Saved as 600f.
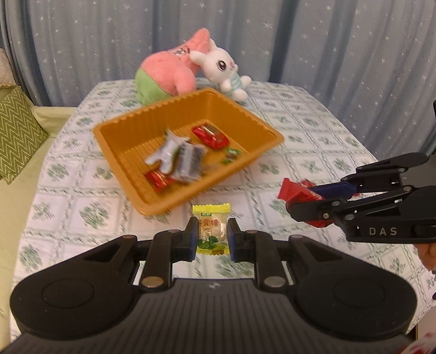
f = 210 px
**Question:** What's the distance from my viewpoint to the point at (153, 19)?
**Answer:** about 641 millimetres

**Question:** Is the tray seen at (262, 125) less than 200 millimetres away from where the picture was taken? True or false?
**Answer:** false

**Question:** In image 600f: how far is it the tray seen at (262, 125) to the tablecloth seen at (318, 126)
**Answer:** about 258 millimetres

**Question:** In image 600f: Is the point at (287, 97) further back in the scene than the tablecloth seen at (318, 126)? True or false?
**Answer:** true

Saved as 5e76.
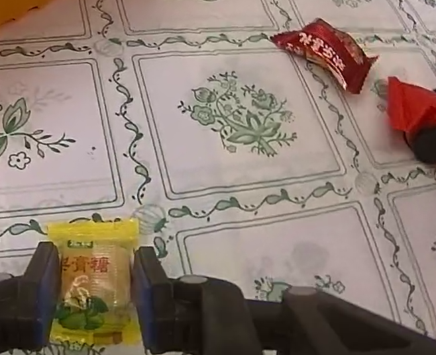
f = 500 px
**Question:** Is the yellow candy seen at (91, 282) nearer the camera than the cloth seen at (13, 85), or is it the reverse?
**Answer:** the yellow candy

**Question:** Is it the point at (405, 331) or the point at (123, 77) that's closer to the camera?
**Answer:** the point at (405, 331)

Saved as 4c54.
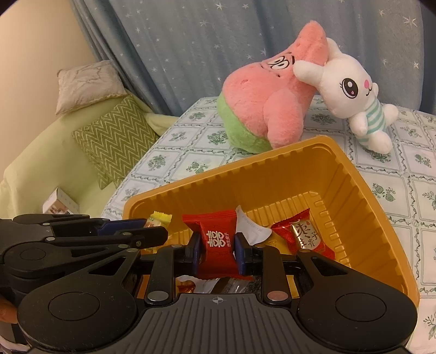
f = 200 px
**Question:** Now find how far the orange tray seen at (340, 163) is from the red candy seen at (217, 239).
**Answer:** about 153 millimetres

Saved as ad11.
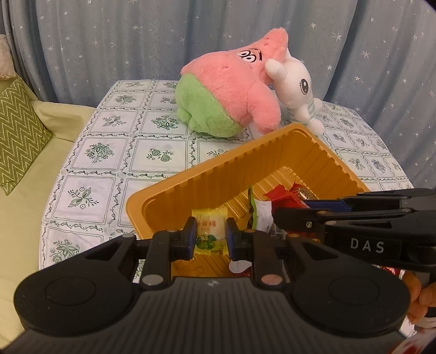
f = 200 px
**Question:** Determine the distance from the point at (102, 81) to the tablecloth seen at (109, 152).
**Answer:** about 613 millimetres

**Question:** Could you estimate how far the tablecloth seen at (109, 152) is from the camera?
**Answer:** about 292 millimetres

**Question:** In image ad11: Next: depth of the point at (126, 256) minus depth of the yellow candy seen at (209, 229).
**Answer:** about -69 millimetres

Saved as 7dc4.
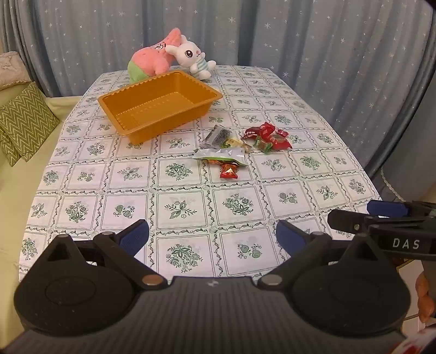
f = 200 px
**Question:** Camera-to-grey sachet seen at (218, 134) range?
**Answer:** about 453 millimetres

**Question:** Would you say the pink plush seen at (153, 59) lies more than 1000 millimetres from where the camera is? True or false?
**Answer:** false

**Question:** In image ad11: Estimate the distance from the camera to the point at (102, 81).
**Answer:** about 696 millimetres

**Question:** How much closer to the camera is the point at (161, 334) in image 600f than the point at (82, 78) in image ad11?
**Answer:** 667 millimetres

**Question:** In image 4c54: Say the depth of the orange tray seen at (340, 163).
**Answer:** about 184 millimetres

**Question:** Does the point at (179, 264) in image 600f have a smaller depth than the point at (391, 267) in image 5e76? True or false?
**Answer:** false

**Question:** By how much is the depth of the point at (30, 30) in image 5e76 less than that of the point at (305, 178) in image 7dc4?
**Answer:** 191 millimetres

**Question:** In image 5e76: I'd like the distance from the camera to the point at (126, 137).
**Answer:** about 201 millimetres

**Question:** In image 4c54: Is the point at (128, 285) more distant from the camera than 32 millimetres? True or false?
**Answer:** true

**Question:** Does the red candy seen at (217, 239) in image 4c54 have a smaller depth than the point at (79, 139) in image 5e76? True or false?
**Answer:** true

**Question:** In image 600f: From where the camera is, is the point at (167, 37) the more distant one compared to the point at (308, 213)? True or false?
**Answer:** true

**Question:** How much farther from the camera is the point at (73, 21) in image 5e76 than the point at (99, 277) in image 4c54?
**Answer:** 165 millimetres

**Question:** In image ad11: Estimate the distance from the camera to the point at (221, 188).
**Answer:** about 238 millimetres

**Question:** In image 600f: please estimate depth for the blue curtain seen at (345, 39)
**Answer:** about 615 millimetres

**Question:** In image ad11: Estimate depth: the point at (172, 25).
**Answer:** about 524 millimetres

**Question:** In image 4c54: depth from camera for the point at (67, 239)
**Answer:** about 108 millimetres

